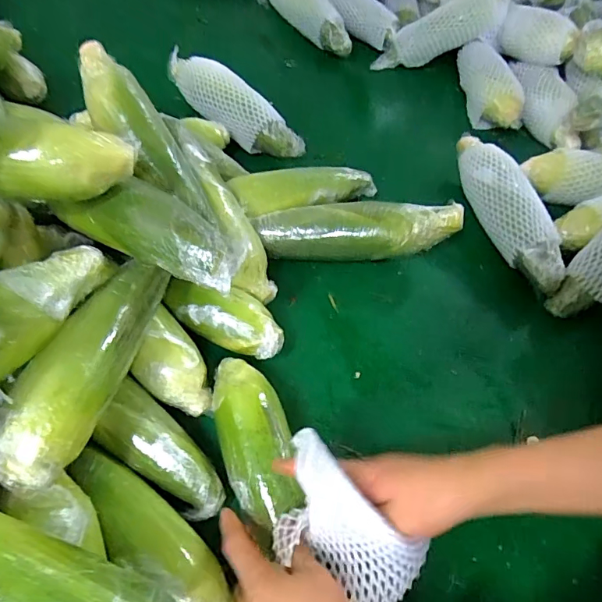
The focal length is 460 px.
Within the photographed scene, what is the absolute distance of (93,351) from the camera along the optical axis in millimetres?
348

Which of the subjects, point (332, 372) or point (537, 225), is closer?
point (332, 372)

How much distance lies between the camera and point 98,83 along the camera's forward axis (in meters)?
0.456

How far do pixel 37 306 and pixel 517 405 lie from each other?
482mm

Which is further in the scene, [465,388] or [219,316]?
[465,388]

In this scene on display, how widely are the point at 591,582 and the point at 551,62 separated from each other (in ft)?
2.435

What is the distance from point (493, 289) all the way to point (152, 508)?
47.5 cm

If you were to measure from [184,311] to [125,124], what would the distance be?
19.2 cm

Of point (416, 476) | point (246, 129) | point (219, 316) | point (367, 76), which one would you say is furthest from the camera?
point (367, 76)

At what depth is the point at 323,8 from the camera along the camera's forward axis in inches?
34.04

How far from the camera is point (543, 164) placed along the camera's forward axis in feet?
2.093

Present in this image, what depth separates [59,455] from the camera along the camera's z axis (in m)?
0.313

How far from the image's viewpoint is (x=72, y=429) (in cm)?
31.6

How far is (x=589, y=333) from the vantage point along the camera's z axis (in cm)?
57.6

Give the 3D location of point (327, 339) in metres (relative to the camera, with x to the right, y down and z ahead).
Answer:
(0.030, 0.044, 0.524)

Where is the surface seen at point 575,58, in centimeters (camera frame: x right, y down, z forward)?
(43.7, -38.7, 73.1)

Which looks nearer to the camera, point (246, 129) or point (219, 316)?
point (219, 316)

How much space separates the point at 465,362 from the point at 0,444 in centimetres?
45.9

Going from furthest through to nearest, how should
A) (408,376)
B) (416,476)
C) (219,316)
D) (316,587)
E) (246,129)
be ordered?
(246,129), (408,376), (219,316), (416,476), (316,587)

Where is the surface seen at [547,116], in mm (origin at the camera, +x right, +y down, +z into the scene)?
(389, -292, 726)

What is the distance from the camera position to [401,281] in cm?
57.7

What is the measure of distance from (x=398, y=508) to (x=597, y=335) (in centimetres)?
39.3

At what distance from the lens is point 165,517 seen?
37.7cm
